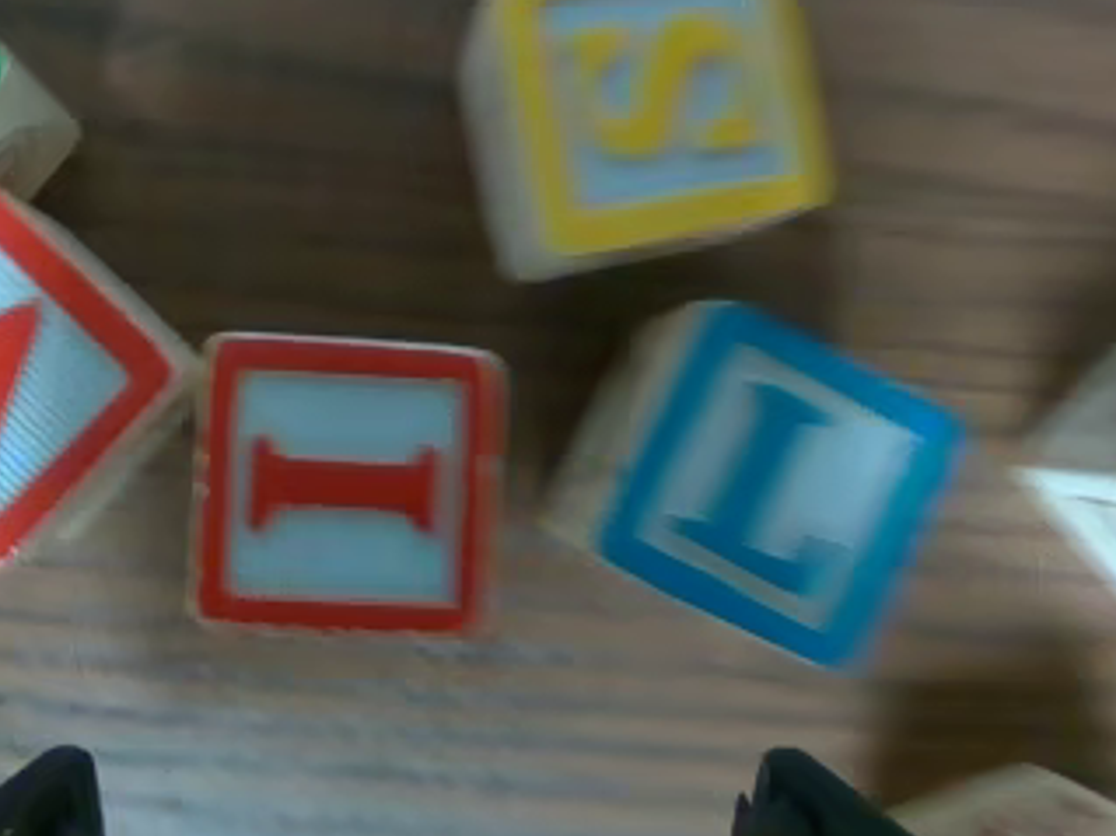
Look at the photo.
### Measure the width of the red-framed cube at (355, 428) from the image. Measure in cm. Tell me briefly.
Around 3.0 centimeters across.

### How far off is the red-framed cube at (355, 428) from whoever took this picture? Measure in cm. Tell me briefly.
11.4 centimeters from the camera.

